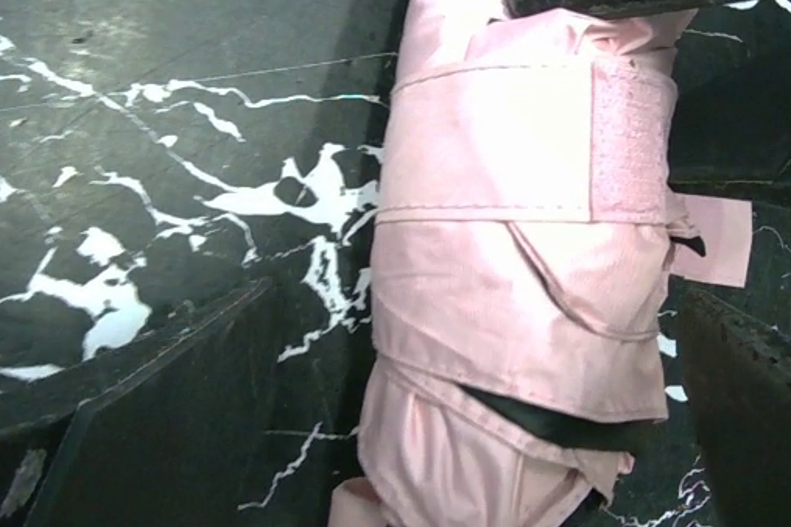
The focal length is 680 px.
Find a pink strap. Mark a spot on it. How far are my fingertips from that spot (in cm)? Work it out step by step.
Where the fingertips would meet: at (472, 302), depth ~ 14.9 cm
Pink strap: at (520, 141), depth ~ 12.2 cm
Ahead = object depth - fingertip depth = 12.2 - 14.9 = -2.7 cm
Right of the fingertips ~ 0.9 cm
Down from the fingertips ~ -3.2 cm
Total distance = sqrt(ahead**2 + right**2 + down**2) = sqrt((-2.7)**2 + 0.9**2 + (-3.2)**2) = 4.3 cm
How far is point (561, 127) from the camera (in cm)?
12.2
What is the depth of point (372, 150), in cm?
16.6
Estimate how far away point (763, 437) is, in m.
0.103
